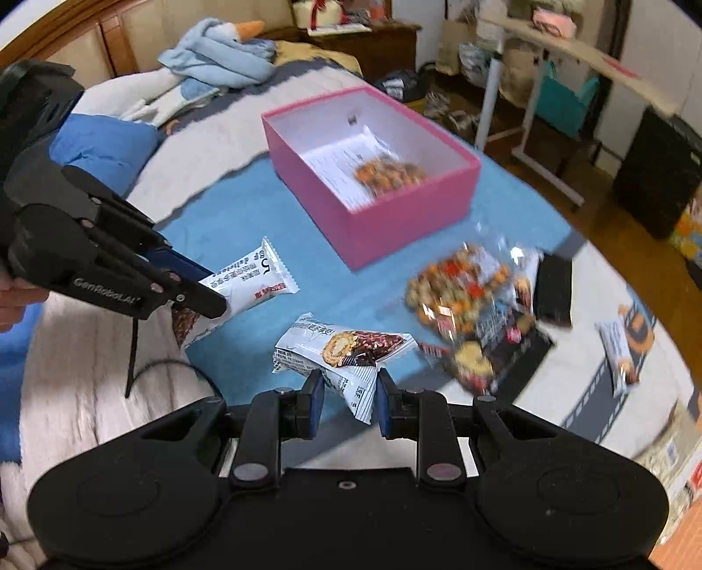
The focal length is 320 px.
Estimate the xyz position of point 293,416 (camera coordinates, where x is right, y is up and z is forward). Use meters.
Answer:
(-0.016, -0.034, 0.095)

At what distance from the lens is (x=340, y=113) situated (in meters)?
0.53

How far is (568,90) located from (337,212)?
1306 millimetres

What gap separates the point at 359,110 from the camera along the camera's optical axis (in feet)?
1.76

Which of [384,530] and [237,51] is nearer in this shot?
[384,530]

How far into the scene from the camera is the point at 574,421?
0.29 m

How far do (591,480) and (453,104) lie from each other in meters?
1.87

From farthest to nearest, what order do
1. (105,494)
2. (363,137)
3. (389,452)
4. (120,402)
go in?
1. (363,137)
2. (120,402)
3. (389,452)
4. (105,494)

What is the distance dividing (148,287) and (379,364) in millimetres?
117

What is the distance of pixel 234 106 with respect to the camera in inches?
29.03

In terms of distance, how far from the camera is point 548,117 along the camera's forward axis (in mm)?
1043

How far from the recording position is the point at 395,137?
51.2 cm

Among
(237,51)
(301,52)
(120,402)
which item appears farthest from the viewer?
(301,52)

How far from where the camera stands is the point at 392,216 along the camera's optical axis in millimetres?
371

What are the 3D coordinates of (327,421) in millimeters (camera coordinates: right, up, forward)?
(-20, -122, 324)

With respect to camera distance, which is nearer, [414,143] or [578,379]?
[578,379]

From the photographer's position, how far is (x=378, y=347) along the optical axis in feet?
0.46

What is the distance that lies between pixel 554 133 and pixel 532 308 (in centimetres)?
157.4

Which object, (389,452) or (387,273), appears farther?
(387,273)

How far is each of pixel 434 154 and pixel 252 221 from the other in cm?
30.1

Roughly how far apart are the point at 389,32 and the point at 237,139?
864 mm

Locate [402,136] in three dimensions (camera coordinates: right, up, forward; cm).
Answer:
(9.4, 28.2, 49.5)

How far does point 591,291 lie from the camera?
38.0 centimetres
